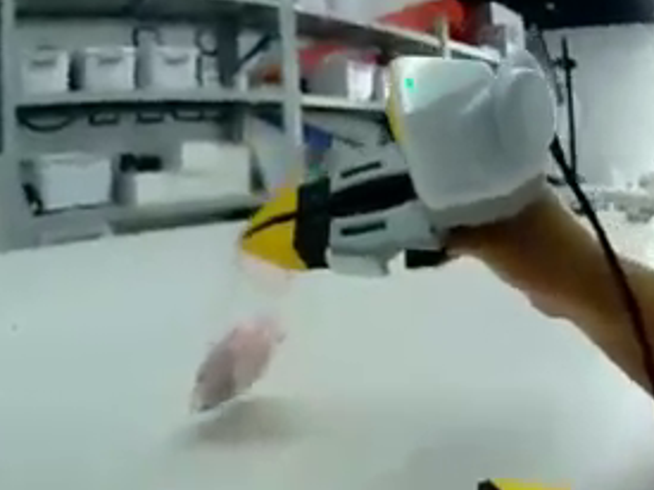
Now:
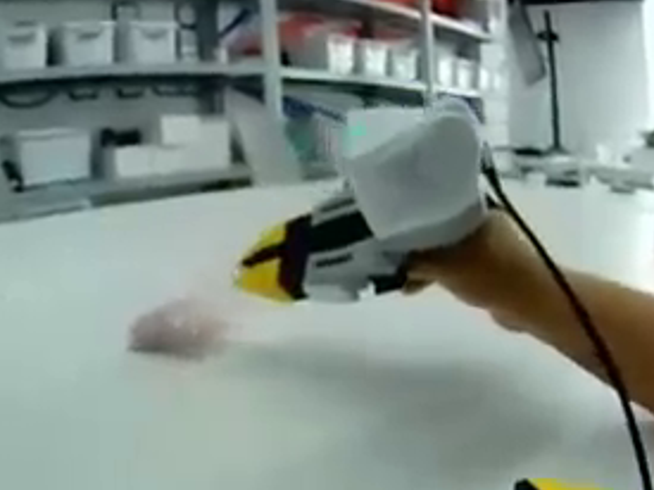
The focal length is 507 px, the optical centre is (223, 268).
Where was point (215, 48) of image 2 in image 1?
[235, 75]
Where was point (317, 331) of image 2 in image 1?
[341, 365]
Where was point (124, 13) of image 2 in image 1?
[146, 38]
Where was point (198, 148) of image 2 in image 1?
[218, 175]
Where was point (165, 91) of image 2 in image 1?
[185, 117]
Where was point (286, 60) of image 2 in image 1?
[305, 87]
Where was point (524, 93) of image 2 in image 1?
hidden
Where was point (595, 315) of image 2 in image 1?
moved
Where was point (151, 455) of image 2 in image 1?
[182, 487]
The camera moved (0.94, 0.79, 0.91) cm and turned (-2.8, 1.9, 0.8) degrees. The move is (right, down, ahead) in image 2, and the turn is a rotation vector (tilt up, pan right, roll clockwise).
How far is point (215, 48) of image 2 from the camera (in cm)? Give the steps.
In image 1: (235, 75)
Lens distortion: too large to triangulate
Depth by eye ≈ 317.7 cm
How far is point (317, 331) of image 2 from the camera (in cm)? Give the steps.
In image 1: (341, 365)
Lens distortion: small
With the camera's turn undone = (341, 365) rotated by (2.8, -1.9, -0.8) degrees = (324, 337)
Parallax in x = 324 - 317 = 7 px, too small to triangulate
Depth by eye ≈ 42.4 cm
